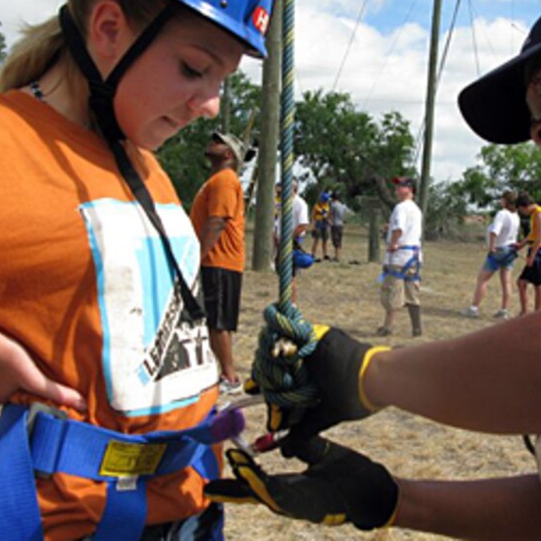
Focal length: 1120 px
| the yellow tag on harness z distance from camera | 121.8 cm |
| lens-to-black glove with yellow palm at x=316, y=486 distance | 125.7 cm |
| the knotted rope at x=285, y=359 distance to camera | 110.1 cm |
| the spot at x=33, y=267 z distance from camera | 115.6 cm |
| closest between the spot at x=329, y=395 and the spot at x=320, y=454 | the spot at x=329, y=395 |
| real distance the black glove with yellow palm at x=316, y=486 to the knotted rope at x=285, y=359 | 22.3 cm |
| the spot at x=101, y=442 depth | 119.3 cm |
